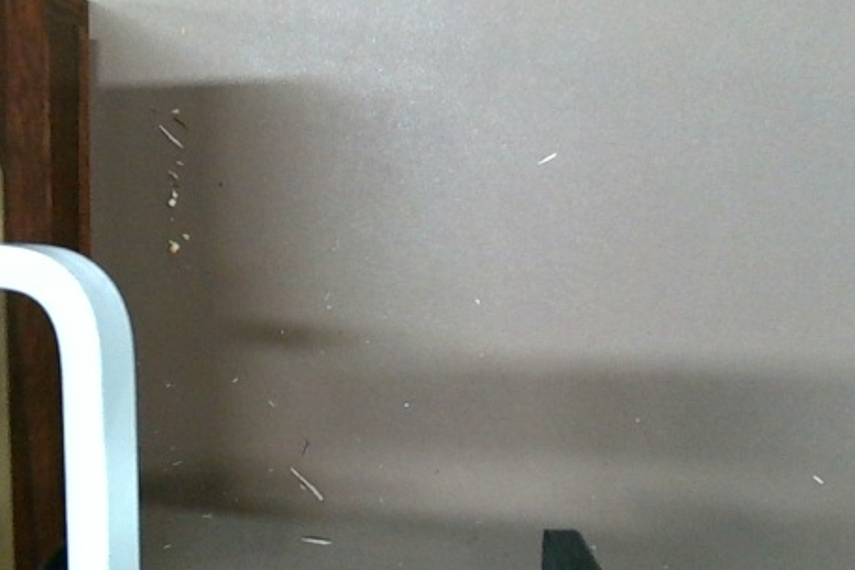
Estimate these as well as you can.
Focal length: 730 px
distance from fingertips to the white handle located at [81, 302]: 84 millimetres
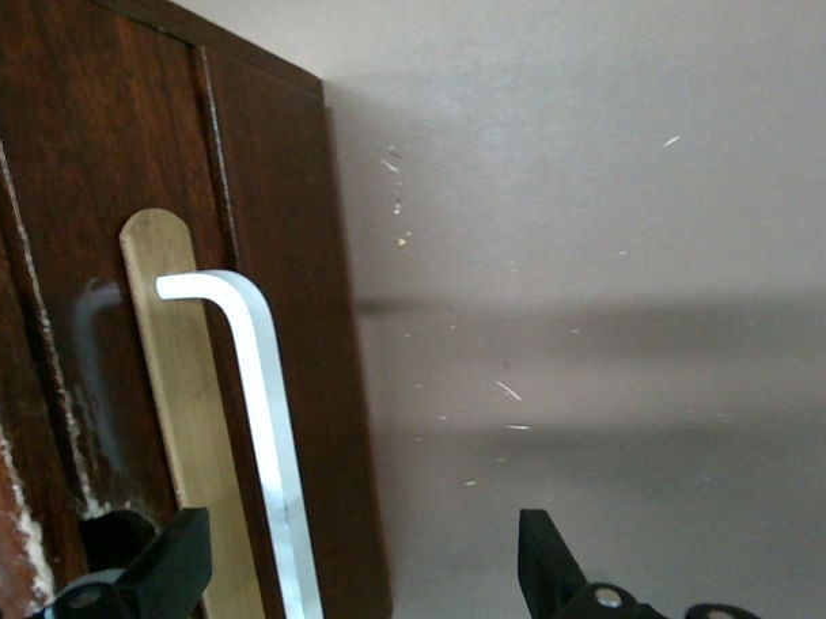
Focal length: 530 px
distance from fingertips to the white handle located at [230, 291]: 84 millimetres
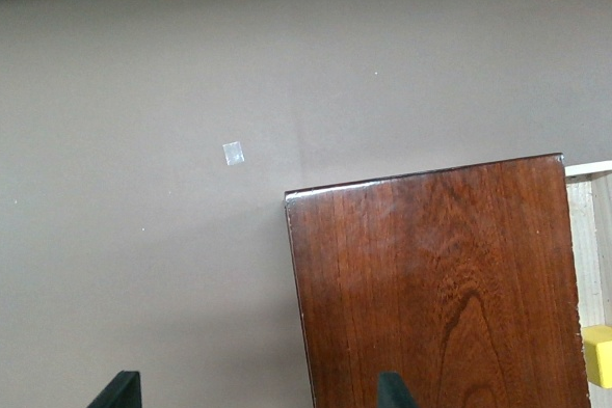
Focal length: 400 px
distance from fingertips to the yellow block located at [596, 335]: 447 millimetres
